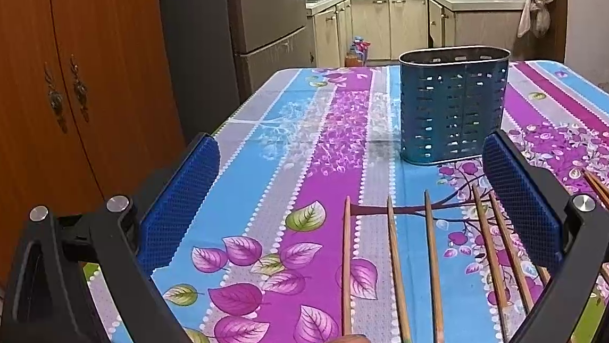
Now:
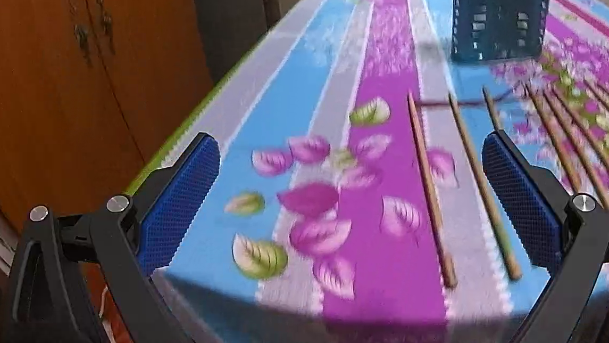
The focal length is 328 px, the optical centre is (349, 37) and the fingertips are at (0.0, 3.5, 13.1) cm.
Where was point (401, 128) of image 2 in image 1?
[333, 235]
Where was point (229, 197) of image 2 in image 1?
[169, 286]
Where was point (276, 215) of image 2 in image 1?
[206, 309]
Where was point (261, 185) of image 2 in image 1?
[196, 279]
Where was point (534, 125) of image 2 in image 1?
[471, 235]
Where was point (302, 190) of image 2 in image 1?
[231, 289]
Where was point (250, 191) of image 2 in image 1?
[186, 285]
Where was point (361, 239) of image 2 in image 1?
[276, 340]
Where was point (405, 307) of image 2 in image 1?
out of view
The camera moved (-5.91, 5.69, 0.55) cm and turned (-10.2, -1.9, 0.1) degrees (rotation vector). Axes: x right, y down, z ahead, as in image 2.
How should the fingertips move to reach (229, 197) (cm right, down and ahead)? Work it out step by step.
Same point in image 1: (169, 286)
Lens distortion: too large to triangulate
Depth ≈ 24.1 cm
Right of the camera ≈ -10.2 cm
Down from the camera ≈ 13.5 cm
Offset = (right, down, depth) - fingertips = (-10.2, 13.5, 24.1) - (0.0, 3.5, 13.1) = (-10.2, 10.0, 11.0) cm
If I closed now, would that point be between the fingertips? no
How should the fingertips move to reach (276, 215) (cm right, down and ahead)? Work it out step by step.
Same point in image 1: (206, 309)
Lens distortion: too large to triangulate
Depth ≈ 22.5 cm
Right of the camera ≈ -5.7 cm
Down from the camera ≈ 13.8 cm
Offset = (right, down, depth) - fingertips = (-5.7, 13.8, 22.5) - (0.0, 3.5, 13.1) = (-5.7, 10.3, 9.4) cm
If I closed now, would that point be between the fingertips? no
